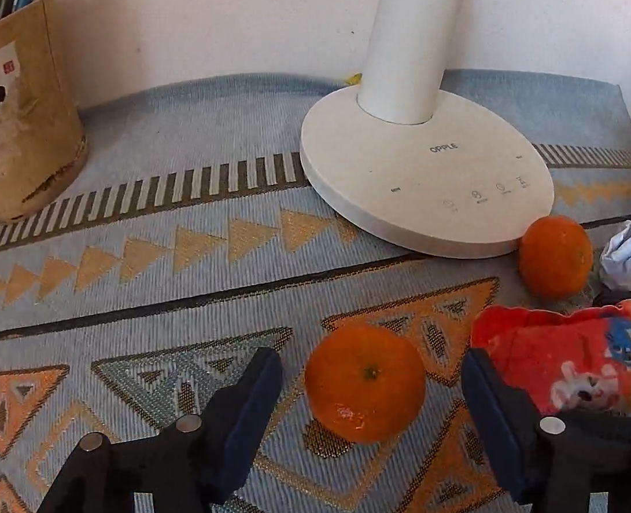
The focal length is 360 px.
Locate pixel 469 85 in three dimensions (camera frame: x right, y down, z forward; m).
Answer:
(0.131, -0.153, 0.267)

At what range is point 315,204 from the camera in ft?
0.59

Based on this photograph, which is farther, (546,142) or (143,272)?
(546,142)

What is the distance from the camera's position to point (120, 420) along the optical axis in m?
0.11

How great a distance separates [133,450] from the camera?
0.221 feet

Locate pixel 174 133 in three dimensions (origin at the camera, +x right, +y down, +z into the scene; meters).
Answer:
(-0.095, -0.080, 0.214)

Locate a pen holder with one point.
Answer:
(3, 107)

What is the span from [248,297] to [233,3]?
19.4 cm

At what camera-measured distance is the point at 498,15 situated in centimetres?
22.0

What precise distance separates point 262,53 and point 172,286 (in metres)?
0.18

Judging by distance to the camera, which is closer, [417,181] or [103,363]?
[103,363]

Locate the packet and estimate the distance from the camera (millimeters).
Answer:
(569, 362), 98 millimeters

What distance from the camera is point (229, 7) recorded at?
0.632 ft

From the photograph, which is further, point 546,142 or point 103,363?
point 546,142

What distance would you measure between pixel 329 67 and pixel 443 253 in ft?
0.58

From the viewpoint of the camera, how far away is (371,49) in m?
0.18

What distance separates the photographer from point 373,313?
143mm

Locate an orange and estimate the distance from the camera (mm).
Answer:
[365, 384], 95 mm

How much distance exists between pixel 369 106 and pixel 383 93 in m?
0.01

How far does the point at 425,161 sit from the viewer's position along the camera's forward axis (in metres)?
0.18
